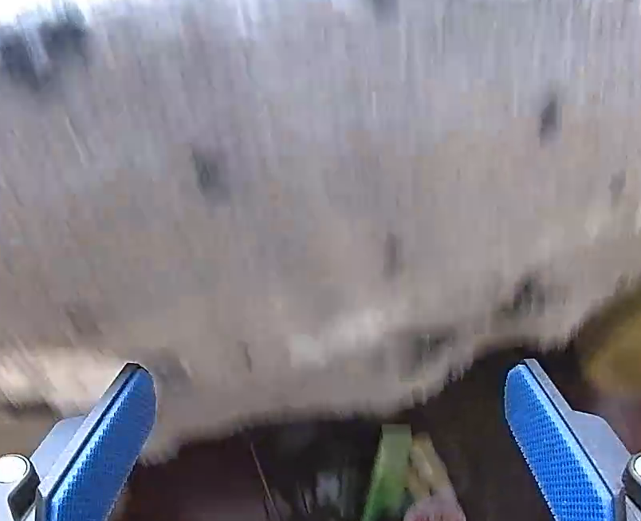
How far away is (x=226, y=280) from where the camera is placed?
14.8 cm

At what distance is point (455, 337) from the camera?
0.236m

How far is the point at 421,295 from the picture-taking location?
18.9 centimetres

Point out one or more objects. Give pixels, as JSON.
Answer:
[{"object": "green tube", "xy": [383, 488]}, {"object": "pale yellow stick", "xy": [430, 468]}]

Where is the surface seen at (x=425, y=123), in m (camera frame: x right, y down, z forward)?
(0.029, -0.038, 0.132)

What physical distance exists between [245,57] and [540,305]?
0.637ft

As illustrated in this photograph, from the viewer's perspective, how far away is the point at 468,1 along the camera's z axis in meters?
0.125

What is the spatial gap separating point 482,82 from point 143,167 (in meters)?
0.098

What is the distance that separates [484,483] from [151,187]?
450 mm

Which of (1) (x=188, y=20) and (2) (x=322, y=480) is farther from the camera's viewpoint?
(2) (x=322, y=480)

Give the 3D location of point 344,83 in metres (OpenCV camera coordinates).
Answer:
(0.006, -0.047, 0.124)

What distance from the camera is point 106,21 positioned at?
0.365ft

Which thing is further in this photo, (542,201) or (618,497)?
(542,201)

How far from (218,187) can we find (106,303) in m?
0.052

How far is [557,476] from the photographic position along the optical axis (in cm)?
8.2

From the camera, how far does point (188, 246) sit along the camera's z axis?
13.5 cm

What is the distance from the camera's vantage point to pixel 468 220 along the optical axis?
160 millimetres

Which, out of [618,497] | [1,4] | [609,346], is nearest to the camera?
[618,497]
